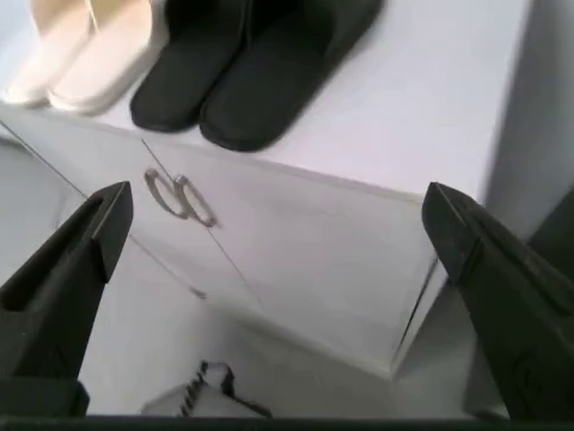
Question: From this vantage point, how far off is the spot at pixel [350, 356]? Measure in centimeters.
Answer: Close to 91.9 centimeters.

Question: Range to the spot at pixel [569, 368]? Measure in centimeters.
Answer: The spot at pixel [569, 368] sits about 7.3 centimeters away.

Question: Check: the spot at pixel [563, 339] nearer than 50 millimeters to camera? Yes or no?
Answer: no

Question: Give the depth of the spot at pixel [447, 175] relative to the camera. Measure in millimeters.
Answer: Around 302 millimeters.

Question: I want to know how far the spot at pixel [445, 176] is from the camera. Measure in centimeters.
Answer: The depth is 30.1 centimeters.

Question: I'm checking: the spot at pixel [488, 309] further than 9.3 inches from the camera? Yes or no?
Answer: no

